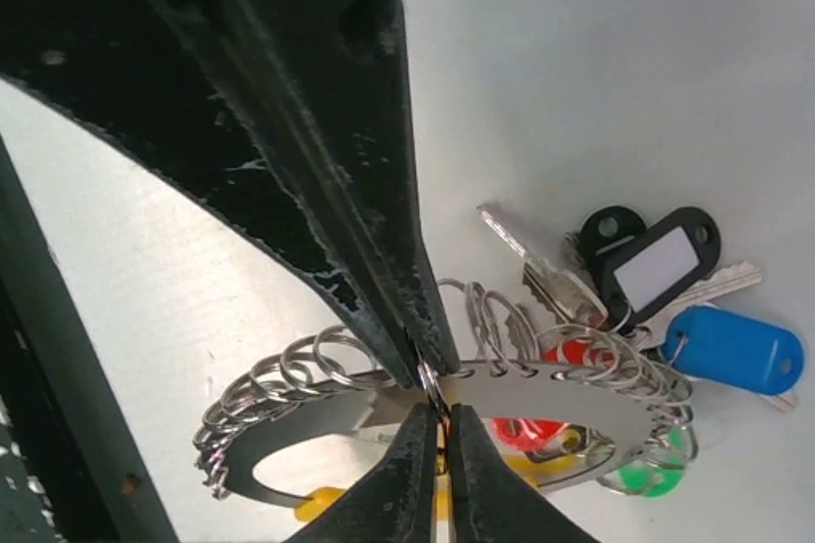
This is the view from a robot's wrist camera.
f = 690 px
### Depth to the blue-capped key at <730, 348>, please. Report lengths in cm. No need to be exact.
That's 21 centimeters.

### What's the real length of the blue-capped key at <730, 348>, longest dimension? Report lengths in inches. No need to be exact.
Estimated 2 inches.

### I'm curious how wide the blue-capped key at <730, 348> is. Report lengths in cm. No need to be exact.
roughly 2 centimeters

